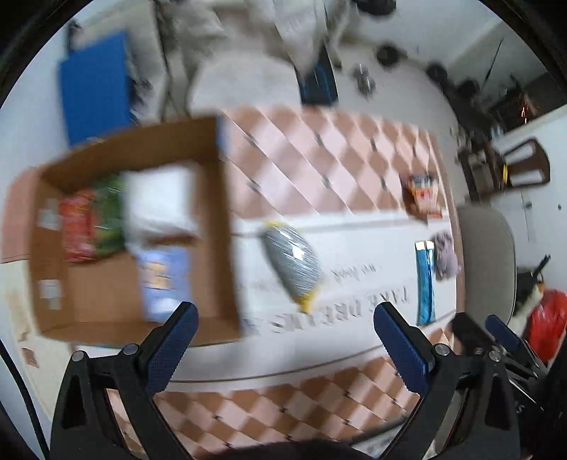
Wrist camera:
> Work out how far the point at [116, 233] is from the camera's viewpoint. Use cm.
23.4 cm.
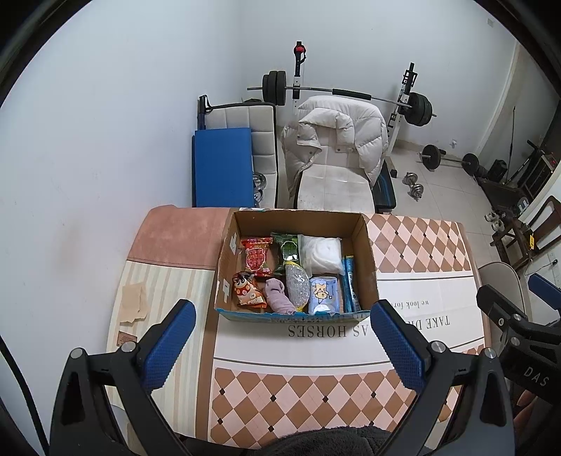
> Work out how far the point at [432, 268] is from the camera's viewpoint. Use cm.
56.2 cm.
